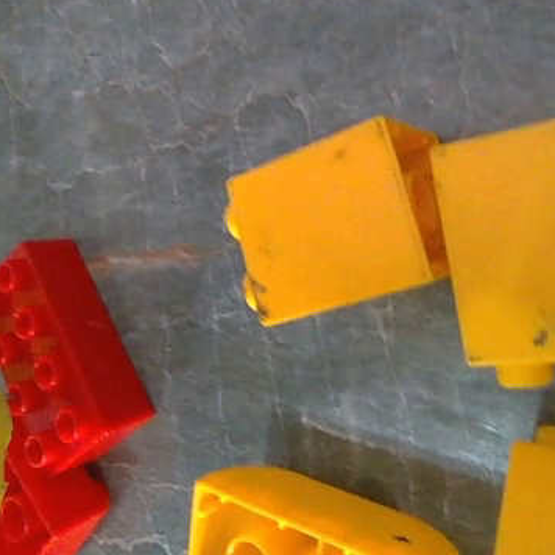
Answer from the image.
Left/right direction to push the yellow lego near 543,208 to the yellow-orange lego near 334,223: left.
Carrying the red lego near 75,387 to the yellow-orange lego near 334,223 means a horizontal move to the right in the frame.
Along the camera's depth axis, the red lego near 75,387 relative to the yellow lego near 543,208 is farther.
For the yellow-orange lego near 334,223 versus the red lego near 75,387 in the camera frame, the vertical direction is up.
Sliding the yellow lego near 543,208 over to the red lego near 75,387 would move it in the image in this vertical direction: down.
